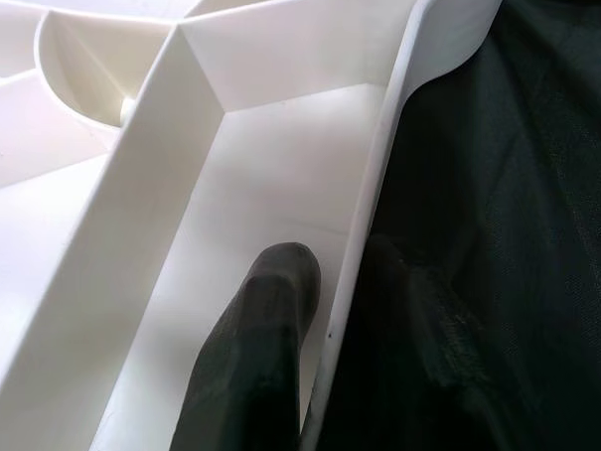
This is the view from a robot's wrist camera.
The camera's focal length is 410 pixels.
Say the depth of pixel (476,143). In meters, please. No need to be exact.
I'd estimate 0.13 meters.
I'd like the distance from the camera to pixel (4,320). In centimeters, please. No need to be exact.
The depth is 13 centimeters.
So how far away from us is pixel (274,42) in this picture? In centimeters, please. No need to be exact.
I'd say 12 centimeters.
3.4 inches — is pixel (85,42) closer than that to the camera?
no
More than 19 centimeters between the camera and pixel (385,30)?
no
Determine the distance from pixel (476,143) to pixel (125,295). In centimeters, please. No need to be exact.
About 11 centimeters.
